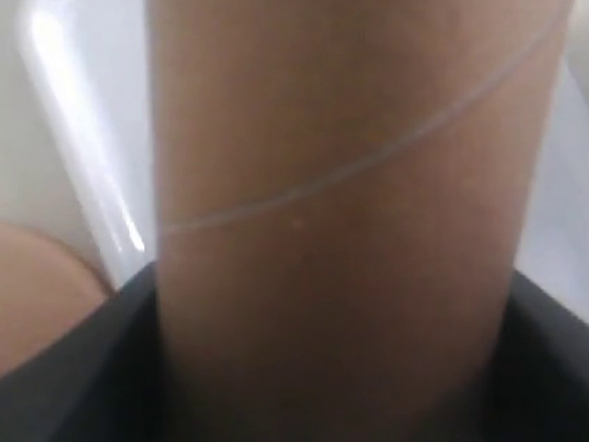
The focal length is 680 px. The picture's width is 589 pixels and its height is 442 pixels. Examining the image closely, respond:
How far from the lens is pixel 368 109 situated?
0.072m

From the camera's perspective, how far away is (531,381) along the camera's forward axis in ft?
0.309

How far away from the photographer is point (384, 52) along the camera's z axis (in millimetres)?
69

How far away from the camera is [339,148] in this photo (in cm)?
7.4

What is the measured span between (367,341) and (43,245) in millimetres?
194

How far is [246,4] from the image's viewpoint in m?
0.069

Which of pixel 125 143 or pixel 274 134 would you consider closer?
pixel 274 134

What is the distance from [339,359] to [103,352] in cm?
3.1

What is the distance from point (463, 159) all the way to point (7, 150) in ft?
0.756

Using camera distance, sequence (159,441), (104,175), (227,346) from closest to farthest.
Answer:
(159,441)
(227,346)
(104,175)

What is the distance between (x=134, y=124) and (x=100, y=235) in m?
0.044

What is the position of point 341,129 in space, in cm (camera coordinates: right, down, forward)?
(0.5, -1.0, 7.3)

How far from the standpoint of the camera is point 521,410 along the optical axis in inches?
3.80

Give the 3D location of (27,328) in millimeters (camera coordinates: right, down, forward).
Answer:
(-91, 36, 243)

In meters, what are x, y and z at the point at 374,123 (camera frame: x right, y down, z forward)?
(0.009, -0.011, 0.073)

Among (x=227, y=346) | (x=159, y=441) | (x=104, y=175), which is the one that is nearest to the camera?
(x=159, y=441)

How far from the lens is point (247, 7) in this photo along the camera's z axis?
0.227 ft

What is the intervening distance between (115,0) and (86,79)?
3.4cm

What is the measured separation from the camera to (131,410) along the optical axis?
0.321 ft

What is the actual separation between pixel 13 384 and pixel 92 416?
0.033 ft

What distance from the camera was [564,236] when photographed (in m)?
0.275

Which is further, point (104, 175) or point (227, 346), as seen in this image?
point (104, 175)

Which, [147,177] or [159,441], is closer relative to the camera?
[159,441]
